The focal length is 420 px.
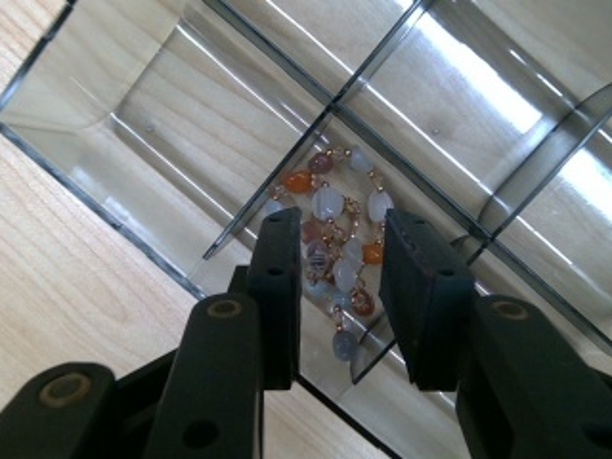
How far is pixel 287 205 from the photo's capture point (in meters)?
0.145

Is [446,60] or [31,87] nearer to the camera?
[31,87]

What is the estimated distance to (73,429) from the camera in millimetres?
49

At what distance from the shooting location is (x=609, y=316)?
14.3 cm

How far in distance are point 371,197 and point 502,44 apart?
0.207 feet

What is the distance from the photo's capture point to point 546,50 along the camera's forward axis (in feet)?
0.426

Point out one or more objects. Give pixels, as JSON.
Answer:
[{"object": "clear divided organizer box", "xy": [96, 152]}]

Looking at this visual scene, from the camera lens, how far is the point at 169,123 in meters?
0.146

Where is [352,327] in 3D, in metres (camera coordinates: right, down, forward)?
(0.016, 0.034, 0.144)

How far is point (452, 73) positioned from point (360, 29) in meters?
0.033

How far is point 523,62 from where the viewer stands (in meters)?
0.131

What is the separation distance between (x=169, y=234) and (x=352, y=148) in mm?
72

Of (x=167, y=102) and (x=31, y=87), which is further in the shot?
(x=167, y=102)

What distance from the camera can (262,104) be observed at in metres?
0.142

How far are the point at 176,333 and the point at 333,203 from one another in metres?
0.076

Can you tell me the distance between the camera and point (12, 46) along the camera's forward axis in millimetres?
146

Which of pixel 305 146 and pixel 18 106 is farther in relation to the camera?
pixel 305 146

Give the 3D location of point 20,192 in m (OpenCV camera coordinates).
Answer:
(-0.106, -0.014, 0.153)
